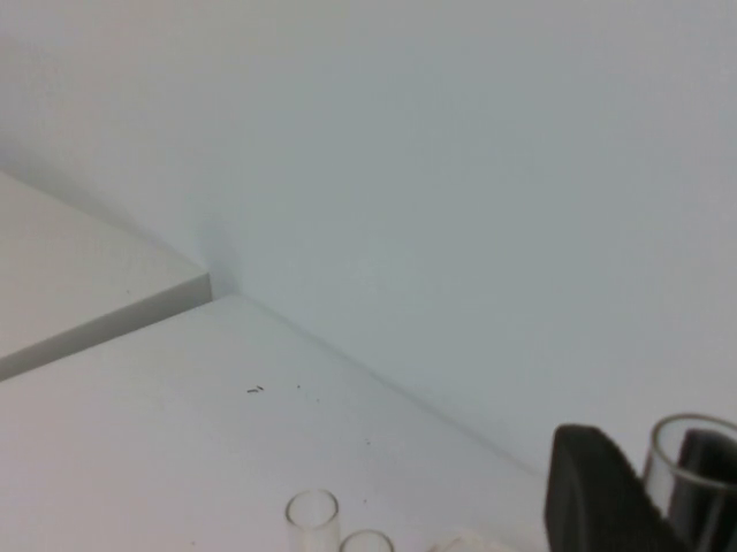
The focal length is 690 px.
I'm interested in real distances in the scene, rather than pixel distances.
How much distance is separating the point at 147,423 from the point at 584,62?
0.382m

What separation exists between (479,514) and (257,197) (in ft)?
1.088

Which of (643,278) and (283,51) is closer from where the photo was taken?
(643,278)

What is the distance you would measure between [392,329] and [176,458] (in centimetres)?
18.4

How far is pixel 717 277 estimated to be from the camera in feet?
1.115

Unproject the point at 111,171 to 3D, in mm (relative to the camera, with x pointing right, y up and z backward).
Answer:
(-290, 132, -820)

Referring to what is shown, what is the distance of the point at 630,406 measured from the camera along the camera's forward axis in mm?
403

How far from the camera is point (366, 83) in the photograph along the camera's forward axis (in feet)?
1.569

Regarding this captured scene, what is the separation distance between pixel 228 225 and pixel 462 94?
1.050 feet

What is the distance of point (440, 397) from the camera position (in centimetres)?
52.6

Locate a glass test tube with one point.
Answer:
(691,461)

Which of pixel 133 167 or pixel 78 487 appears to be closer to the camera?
pixel 78 487

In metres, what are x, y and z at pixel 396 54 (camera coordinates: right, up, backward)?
(0.024, 0.148, -0.450)

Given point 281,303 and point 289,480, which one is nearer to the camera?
point 289,480

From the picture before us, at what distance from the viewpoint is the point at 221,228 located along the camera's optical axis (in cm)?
68.4

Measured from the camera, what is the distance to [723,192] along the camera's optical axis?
32.4 cm

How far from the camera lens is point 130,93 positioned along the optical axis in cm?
72.0

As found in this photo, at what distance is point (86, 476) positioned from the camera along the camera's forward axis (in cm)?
47.1
